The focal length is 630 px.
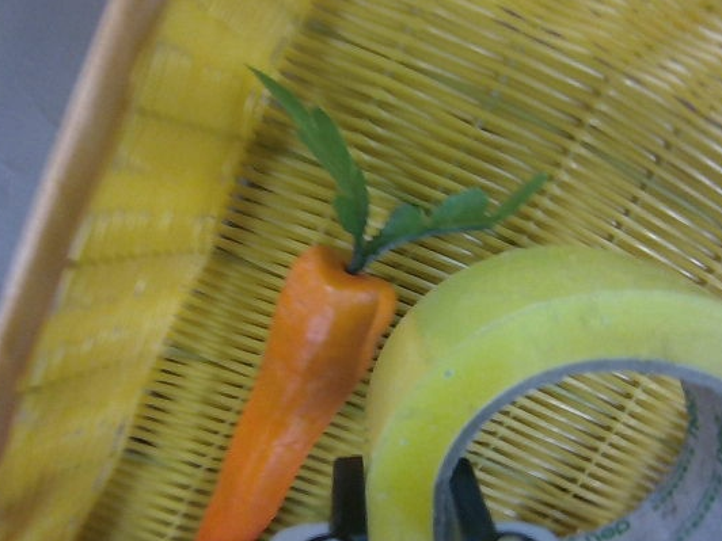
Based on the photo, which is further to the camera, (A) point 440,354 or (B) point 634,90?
(B) point 634,90

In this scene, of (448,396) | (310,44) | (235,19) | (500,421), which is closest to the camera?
(448,396)

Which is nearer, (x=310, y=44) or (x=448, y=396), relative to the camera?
(x=448, y=396)

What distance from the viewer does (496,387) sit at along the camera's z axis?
126mm

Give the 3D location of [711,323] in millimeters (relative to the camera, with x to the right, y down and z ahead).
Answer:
(67, 10, 120)

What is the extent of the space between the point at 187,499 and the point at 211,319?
7.4cm

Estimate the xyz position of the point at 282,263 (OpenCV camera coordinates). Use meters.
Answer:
(-0.028, -0.002, 0.228)

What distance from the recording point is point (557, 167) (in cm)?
22.5

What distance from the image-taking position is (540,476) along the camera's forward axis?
252 mm

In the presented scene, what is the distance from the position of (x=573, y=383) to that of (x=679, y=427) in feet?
0.16

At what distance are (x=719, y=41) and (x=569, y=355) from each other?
12.4 centimetres

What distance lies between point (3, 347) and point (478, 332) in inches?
4.76

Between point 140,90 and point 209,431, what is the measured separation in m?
0.14

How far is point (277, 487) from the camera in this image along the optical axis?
0.22 metres

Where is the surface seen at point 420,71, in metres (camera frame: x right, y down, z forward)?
(0.020, -0.069, 0.215)

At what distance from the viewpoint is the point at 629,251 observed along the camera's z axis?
9.16 inches

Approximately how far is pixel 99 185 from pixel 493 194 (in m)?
0.13

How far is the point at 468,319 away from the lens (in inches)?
5.17

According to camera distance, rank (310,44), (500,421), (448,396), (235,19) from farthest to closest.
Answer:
(500,421) → (310,44) → (235,19) → (448,396)

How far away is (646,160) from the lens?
22.7 centimetres

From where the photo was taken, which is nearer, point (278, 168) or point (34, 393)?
point (34, 393)

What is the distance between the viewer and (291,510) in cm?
25.0

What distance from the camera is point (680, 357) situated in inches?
4.81
